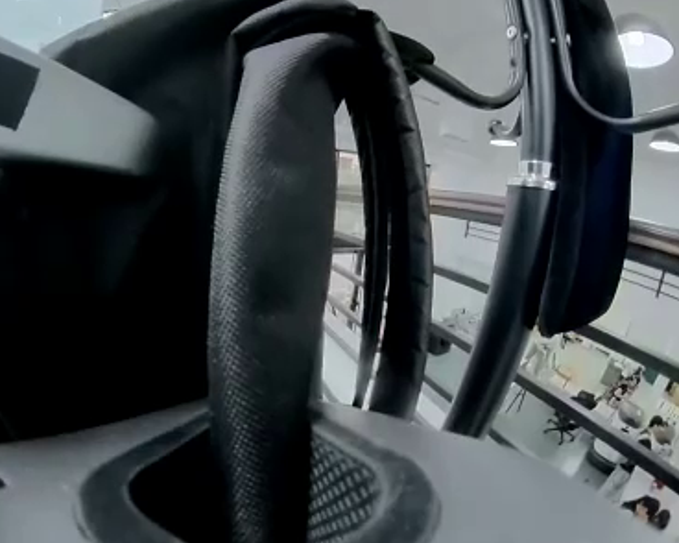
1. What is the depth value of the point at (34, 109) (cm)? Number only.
3.4
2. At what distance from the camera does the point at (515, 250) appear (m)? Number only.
0.225
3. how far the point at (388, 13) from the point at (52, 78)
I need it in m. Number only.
3.982
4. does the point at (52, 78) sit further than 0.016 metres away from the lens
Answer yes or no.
Yes.
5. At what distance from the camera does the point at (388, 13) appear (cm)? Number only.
263.5
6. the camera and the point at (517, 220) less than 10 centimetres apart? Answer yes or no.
No.
